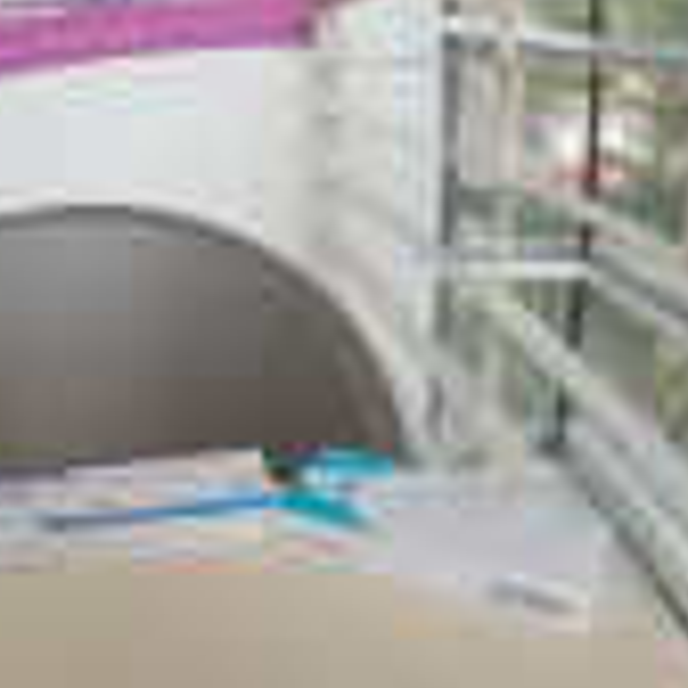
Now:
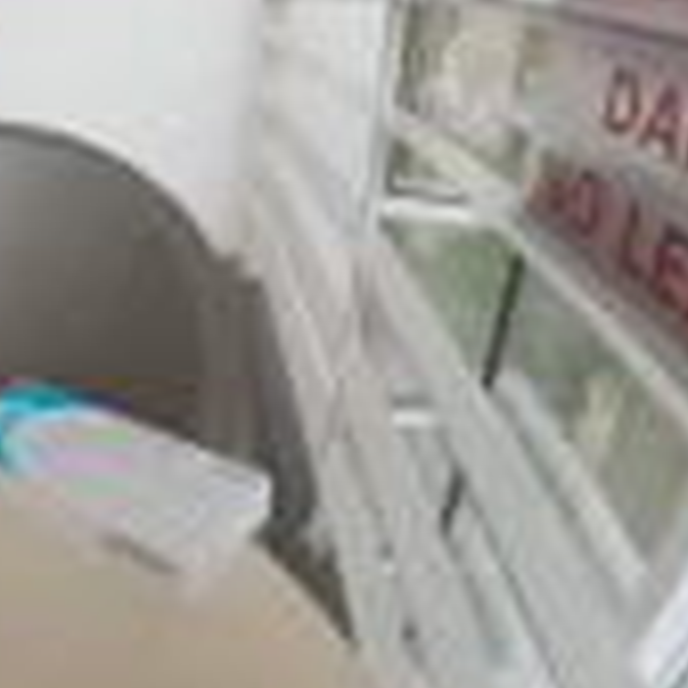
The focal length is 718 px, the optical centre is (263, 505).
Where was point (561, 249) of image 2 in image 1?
out of view
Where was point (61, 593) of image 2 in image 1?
[463, 641]
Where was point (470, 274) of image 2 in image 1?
hidden
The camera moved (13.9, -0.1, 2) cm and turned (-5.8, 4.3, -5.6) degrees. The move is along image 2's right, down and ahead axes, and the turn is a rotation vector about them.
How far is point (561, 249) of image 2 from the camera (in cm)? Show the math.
In image 1: out of view, so can't triangulate
Estimated depth ~ 36.8 cm
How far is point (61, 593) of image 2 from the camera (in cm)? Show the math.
In image 1: (463, 641)
Lens distortion: too large to triangulate
Estimated depth ~ 28.1 cm
